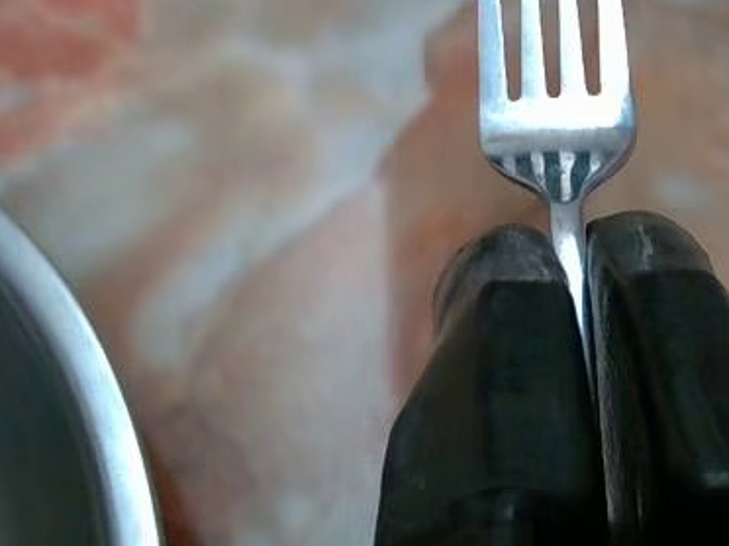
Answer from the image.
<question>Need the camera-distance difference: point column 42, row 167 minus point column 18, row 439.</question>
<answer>5.0cm.</answer>
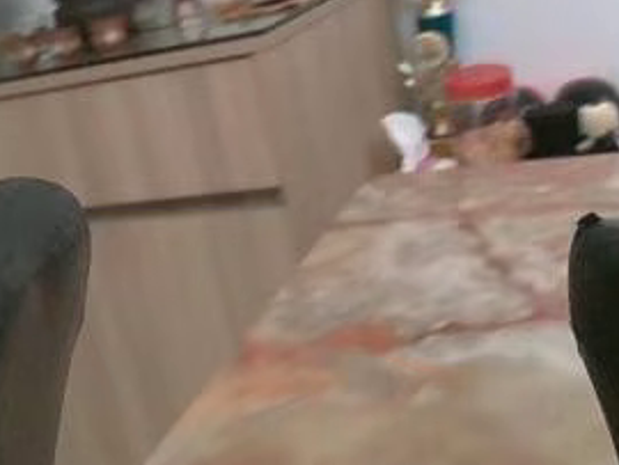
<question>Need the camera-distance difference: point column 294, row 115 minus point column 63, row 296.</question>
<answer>97.3cm.</answer>
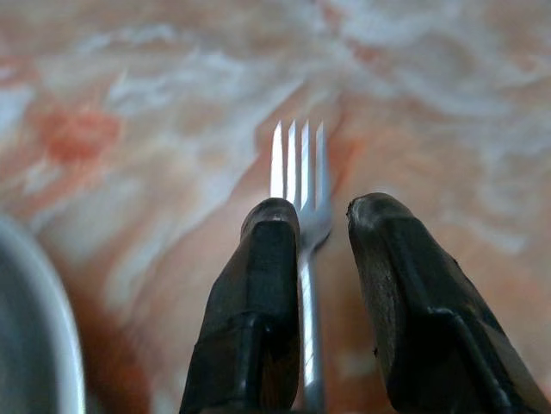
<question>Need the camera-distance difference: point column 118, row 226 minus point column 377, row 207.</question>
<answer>4.7cm.</answer>
